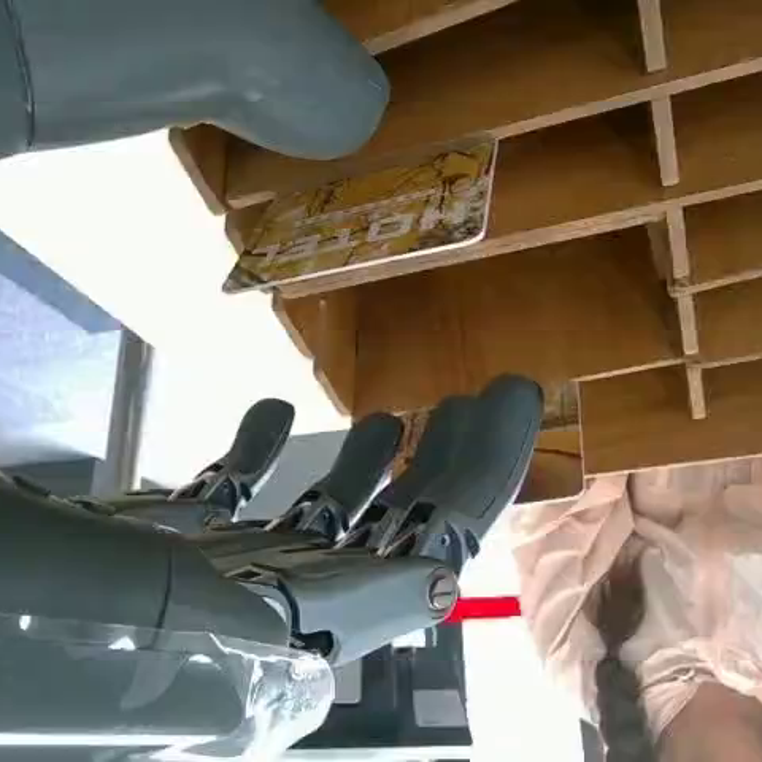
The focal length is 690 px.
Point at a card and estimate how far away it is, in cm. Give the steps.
Pixel: (367, 216)
Opposite edges: (238, 259), (492, 184)
Apparent span = sqrt((492 - 238)^2 + (259 - 184)^2) = 265 px
Actual span ≈ 5.6 cm
Distance from the camera = focal length * actual span / apparent span = 690 * 5.6 / 265 = 14.6 cm
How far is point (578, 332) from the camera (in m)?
0.205
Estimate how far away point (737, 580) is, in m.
0.705
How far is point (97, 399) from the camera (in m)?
2.335
